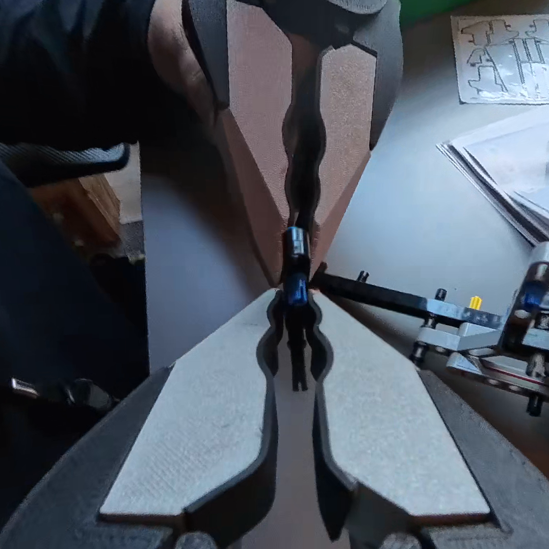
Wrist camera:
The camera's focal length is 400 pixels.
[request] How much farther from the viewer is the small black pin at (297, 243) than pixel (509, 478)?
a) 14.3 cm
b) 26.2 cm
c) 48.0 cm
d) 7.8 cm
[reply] d) 7.8 cm
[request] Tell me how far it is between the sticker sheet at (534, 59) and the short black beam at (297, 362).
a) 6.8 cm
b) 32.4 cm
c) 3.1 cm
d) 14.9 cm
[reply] b) 32.4 cm
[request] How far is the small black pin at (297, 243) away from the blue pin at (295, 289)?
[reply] 2.0 cm
